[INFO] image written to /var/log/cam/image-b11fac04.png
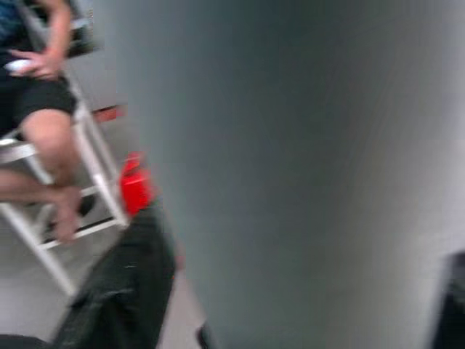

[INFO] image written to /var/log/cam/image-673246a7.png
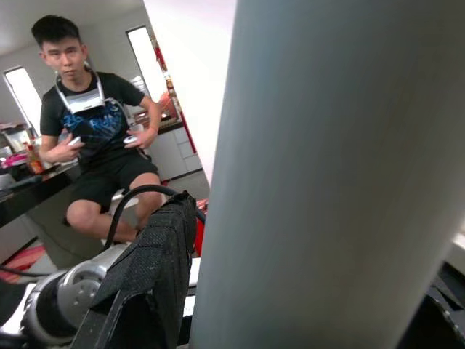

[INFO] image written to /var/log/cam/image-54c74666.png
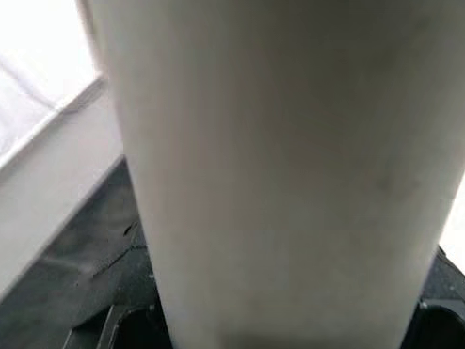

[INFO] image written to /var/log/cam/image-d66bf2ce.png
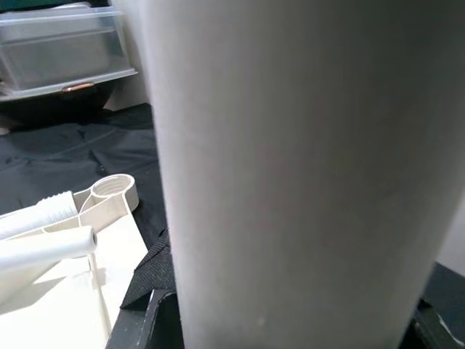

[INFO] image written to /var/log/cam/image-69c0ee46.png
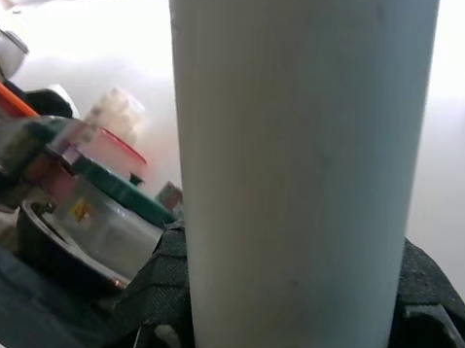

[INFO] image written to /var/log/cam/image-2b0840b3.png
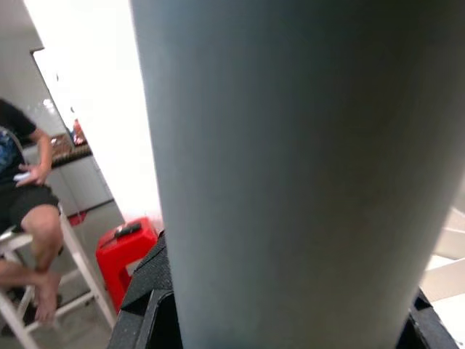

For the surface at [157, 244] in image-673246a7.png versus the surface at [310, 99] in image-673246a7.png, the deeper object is the surface at [157, 244] in image-673246a7.png.
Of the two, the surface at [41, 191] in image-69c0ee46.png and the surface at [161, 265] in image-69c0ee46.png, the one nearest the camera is the surface at [161, 265] in image-69c0ee46.png.
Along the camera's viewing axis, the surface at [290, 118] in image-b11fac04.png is seven centimetres out.
